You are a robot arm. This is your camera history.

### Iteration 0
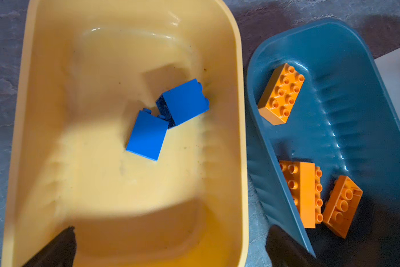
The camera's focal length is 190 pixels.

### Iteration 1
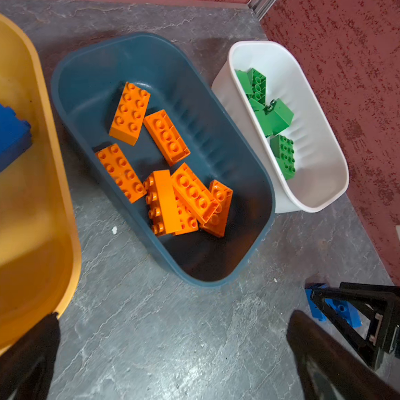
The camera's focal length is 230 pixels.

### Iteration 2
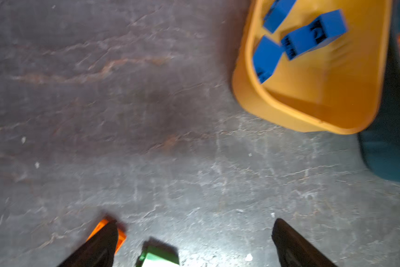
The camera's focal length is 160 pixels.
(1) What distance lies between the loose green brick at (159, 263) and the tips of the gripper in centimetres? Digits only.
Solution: 10.9
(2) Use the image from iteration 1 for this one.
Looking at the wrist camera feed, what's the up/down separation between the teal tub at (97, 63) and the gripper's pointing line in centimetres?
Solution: 9.3 up
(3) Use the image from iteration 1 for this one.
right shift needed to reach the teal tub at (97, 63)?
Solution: no
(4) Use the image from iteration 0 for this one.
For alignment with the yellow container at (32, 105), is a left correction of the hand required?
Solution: yes
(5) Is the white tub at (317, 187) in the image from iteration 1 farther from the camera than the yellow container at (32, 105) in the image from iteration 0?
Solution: yes
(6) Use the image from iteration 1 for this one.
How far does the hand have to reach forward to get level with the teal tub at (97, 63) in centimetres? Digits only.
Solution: 20.3
